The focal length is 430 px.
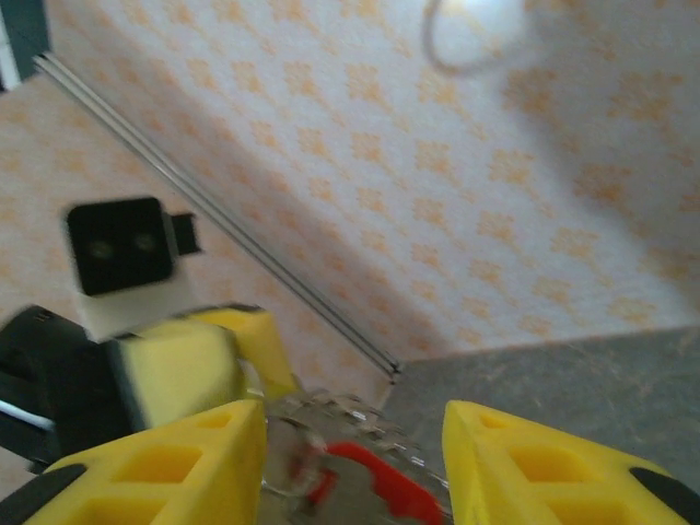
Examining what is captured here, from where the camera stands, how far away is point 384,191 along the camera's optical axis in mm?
613

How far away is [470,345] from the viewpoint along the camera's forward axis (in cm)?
78.5

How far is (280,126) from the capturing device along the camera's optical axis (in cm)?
62.2

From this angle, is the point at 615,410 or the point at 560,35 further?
the point at 615,410

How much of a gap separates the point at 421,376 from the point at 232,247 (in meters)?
0.471

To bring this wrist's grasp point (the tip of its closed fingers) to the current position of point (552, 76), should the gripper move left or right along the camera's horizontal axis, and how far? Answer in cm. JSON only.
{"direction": "right", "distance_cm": 18.1}

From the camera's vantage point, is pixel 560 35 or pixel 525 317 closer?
pixel 560 35

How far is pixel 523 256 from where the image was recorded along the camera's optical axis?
56.6 centimetres

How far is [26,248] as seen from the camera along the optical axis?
0.718 m

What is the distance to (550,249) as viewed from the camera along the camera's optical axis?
0.533m

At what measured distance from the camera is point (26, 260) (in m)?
0.713

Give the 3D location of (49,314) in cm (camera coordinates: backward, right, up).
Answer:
(-24.7, -17.8, -3.2)

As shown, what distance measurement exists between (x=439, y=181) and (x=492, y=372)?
1.143ft

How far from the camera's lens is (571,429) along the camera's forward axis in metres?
0.519

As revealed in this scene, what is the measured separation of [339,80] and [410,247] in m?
0.278

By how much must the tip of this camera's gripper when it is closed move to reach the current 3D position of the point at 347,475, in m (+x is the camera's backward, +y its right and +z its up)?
(-0.029, -0.002, -0.027)

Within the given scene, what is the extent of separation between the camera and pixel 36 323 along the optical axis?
23.9cm

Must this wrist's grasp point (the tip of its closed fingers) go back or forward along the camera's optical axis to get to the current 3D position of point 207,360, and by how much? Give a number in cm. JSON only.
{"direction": "forward", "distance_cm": 3.0}

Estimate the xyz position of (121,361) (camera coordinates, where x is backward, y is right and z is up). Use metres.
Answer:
(-0.145, -0.079, -0.035)

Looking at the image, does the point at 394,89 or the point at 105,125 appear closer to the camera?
the point at 394,89

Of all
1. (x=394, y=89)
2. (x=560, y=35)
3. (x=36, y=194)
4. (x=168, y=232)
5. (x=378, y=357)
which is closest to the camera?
(x=168, y=232)

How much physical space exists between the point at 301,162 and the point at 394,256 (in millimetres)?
214

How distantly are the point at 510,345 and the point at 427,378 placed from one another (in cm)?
19.0

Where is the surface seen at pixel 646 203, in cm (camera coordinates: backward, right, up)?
(-42.9, 29.6, 5.6)

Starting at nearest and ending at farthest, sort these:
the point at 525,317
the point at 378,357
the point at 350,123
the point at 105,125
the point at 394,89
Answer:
1. the point at 394,89
2. the point at 350,123
3. the point at 525,317
4. the point at 105,125
5. the point at 378,357

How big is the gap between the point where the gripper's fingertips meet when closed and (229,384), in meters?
0.047

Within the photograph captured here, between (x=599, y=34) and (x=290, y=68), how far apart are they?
34.4cm
